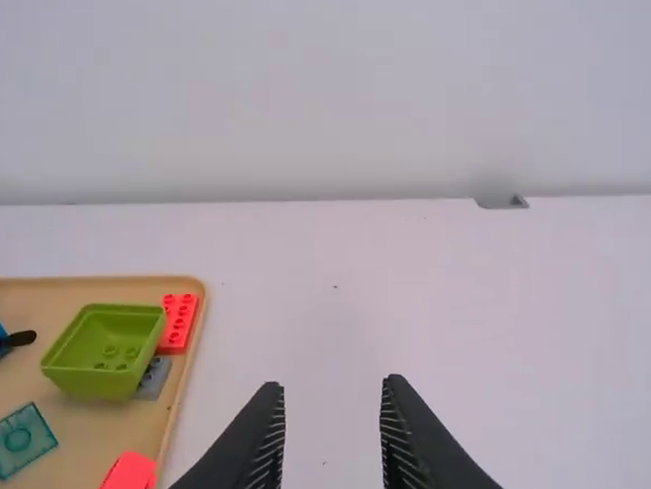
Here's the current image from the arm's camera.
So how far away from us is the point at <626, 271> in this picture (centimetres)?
Around 43.6 centimetres.
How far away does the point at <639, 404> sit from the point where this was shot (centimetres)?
Looks like 30.5 centimetres.
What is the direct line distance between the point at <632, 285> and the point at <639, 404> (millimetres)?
They're about 156 millimetres apart.
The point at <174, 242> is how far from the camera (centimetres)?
Approximately 48.4 centimetres.
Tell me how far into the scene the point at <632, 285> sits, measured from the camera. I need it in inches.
Roughly 16.4 inches.
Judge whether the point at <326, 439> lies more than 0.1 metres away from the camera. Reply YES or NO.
YES
